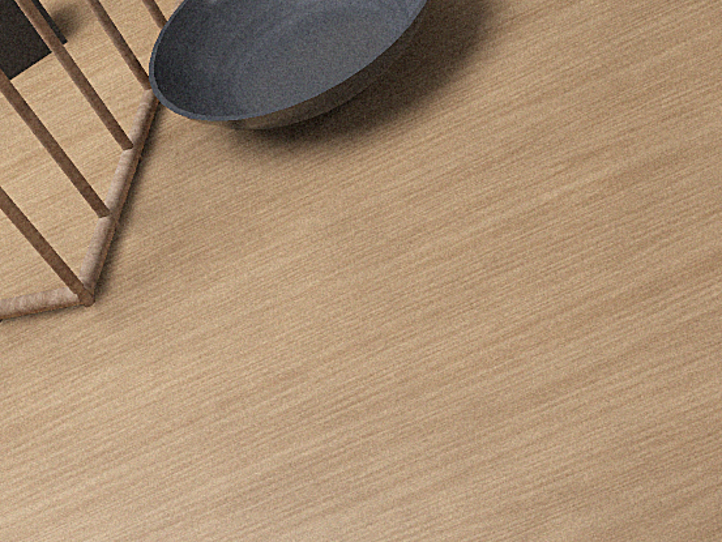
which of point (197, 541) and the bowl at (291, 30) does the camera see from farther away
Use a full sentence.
Of point (197, 541) and the bowl at (291, 30), the camera is farther from the bowl at (291, 30).
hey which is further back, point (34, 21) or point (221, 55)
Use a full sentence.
Of the two, point (34, 21) and point (221, 55), the farther is point (221, 55).
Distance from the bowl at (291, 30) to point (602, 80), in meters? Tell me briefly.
Straight-line distance, point (602, 80) to the bowl at (291, 30): 0.183 m.
